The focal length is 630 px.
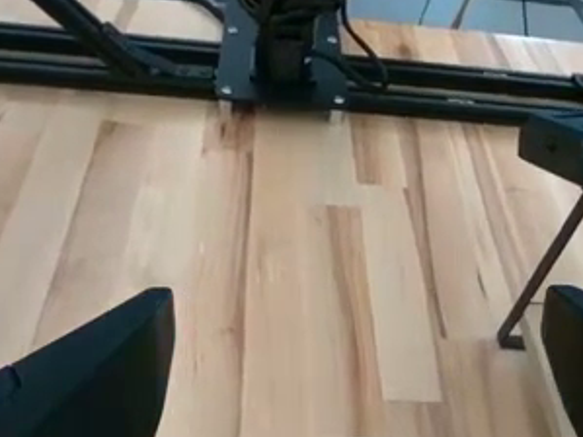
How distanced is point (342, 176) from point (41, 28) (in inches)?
13.16

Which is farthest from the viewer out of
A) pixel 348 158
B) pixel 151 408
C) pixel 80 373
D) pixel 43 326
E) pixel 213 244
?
pixel 348 158

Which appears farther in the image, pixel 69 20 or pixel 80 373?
pixel 69 20

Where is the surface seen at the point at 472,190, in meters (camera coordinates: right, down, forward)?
(0.166, -0.026, 0.570)

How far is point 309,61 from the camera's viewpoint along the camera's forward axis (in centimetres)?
60.2

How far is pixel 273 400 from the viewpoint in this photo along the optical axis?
411mm

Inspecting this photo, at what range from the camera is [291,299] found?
466 millimetres

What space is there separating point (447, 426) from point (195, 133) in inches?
13.01

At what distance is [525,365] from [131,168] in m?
0.349

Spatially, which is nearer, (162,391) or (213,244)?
(162,391)

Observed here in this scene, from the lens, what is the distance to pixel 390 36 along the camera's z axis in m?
0.720

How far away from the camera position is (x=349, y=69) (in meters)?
0.623

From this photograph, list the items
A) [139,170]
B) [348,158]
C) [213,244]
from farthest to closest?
[348,158] > [139,170] > [213,244]

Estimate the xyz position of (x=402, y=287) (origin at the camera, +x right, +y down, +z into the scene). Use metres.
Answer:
(0.086, 0.053, 0.485)

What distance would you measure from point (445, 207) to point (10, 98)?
0.408 m

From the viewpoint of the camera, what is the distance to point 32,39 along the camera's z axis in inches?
24.13

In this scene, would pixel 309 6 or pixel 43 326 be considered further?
pixel 309 6

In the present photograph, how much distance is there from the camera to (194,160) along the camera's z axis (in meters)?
0.554

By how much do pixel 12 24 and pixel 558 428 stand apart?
1.951 ft

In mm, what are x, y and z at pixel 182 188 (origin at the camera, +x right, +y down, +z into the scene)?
(-91, -26, 531)

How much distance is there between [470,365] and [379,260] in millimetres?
107

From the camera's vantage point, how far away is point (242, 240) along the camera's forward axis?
498mm

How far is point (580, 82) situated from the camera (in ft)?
2.215
